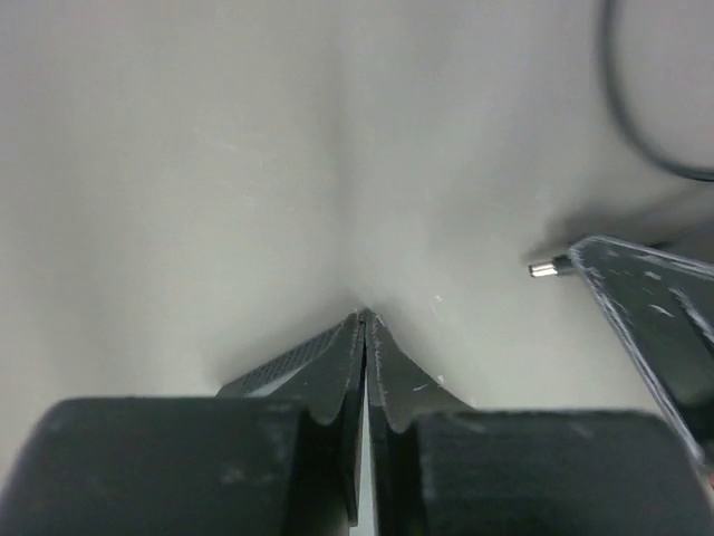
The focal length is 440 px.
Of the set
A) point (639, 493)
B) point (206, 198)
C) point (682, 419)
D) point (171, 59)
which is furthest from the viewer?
point (206, 198)

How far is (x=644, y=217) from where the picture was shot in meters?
0.173

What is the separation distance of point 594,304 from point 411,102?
0.118 meters

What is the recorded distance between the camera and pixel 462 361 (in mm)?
212

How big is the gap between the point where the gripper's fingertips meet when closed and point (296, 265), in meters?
0.066

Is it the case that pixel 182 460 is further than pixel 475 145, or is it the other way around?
pixel 475 145

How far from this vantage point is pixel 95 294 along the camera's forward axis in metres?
0.227

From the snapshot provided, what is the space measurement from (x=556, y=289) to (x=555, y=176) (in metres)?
0.050

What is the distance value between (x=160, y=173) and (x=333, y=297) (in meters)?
0.096

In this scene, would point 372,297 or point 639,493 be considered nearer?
point 639,493

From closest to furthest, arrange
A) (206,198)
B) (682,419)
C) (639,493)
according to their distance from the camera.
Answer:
(639,493), (682,419), (206,198)

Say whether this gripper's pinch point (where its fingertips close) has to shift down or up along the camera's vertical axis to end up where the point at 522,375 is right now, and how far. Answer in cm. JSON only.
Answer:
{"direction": "down", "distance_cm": 3.3}

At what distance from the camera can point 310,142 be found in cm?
17.9

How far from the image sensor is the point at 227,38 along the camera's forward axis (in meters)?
0.167

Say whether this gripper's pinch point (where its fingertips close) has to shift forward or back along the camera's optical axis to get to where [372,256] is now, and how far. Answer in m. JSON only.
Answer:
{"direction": "forward", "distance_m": 0.047}

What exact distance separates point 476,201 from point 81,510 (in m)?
0.170

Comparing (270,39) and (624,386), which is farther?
(624,386)

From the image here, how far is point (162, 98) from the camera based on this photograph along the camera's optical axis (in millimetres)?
180

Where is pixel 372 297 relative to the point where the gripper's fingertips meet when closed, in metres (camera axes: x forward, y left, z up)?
(0.056, -0.003, 0.006)

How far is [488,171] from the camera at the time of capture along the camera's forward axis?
17.4 centimetres

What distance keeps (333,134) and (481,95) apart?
0.059 meters

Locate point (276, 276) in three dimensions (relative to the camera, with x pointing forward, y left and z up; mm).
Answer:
(207, 41, -4)

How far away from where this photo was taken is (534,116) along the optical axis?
0.163m

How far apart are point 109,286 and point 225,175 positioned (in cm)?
9.3

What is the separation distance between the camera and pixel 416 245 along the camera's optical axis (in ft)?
0.627

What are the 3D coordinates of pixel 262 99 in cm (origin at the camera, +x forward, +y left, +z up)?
(17.5, 4.0, 6.8)

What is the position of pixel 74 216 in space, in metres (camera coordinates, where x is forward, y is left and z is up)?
(0.209, 0.140, 0.026)
